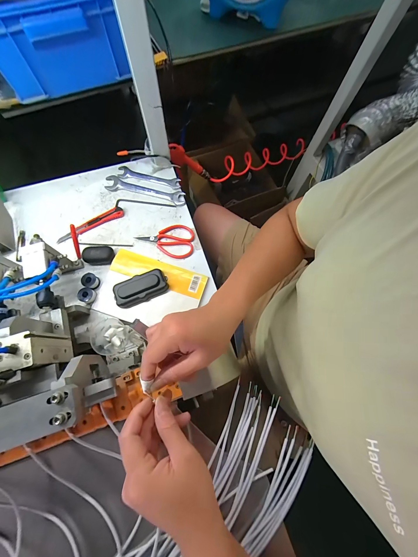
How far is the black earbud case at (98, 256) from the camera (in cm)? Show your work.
Edge pixels: (81, 255), (115, 255)
Real span ≈ 7.2 cm
Apparent span = 115 - 81 = 34 px
Focal length ≈ 230 px
Distance from the camera = focal length * real span / apparent span = 230 * 7.2 / 34 = 48.7 cm
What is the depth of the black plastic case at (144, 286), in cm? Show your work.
Edge pixels: (114, 298), (167, 279)
Real span ≈ 11.6 cm
Apparent span = sqrt((167 - 114)^2 + (298 - 279)^2) = 56 px
Distance from the camera = focal length * real span / apparent span = 230 * 11.6 / 56 = 47.6 cm
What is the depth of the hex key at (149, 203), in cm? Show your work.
Edge pixels: (115, 203), (176, 205)
Real span ≈ 14.5 cm
Apparent span = sqrt((176 - 115)^2 + (205 - 203)^2) = 61 px
Distance from the camera = focal length * real span / apparent span = 230 * 14.5 / 61 = 54.7 cm
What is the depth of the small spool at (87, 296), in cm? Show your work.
Edge pixels: (78, 291), (95, 299)
Real span ≈ 3.8 cm
Apparent span = sqrt((95 - 78)^2 + (299 - 291)^2) = 19 px
Distance from the camera = focal length * real span / apparent span = 230 * 3.8 / 19 = 46.0 cm
